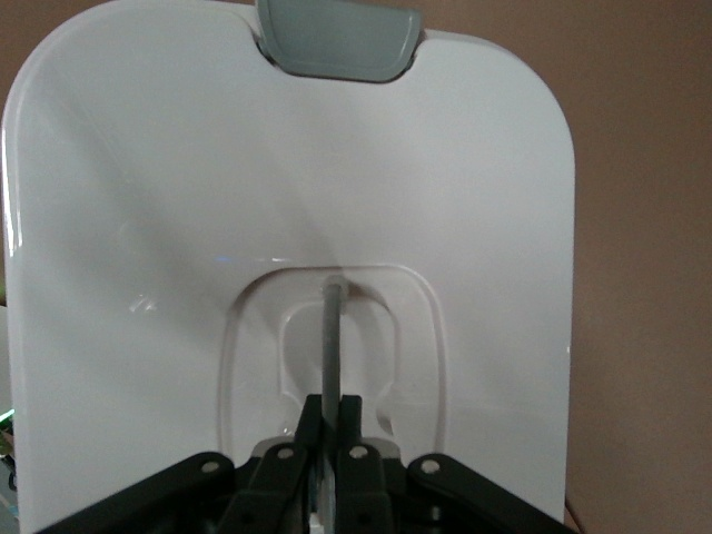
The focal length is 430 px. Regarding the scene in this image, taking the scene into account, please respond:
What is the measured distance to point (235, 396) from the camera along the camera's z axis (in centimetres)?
17.7

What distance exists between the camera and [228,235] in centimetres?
17.3

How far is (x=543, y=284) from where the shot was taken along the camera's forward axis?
0.634ft

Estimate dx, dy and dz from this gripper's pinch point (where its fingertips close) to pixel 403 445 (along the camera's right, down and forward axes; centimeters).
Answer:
(3.0, 1.6, 2.9)

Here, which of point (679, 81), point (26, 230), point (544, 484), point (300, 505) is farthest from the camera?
point (679, 81)

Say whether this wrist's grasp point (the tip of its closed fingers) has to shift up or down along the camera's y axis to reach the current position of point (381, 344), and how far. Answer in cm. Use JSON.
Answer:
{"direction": "up", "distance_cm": 3.0}

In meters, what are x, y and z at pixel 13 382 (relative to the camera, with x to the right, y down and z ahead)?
(-0.126, 0.040, 0.156)

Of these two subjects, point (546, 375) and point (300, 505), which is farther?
point (546, 375)

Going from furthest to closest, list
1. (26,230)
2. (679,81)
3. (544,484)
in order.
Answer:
(679,81)
(544,484)
(26,230)

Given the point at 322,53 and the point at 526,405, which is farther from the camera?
the point at 526,405

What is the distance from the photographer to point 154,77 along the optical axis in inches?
6.34

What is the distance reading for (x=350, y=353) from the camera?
0.189 meters

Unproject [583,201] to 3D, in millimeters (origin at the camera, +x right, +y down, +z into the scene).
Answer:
(213, -67, 408)

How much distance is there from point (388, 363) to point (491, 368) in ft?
0.154

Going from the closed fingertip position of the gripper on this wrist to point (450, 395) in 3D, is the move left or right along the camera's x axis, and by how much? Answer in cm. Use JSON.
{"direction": "right", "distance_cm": 5.1}

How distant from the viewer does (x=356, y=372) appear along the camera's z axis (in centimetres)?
19.0

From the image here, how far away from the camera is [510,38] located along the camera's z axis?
0.376m

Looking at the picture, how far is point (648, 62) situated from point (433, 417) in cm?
36.5

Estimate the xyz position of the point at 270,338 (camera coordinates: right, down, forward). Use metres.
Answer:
(-0.037, 0.028, 0.181)

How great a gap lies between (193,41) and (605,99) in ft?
1.182

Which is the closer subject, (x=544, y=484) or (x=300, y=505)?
(x=300, y=505)

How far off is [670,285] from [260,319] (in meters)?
0.421

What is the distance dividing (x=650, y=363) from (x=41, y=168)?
0.529 metres

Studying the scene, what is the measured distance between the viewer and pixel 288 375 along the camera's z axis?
0.182 m

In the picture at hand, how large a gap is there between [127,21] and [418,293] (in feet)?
0.509

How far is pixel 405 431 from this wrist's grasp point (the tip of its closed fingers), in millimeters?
44

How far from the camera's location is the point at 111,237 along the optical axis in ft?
0.530
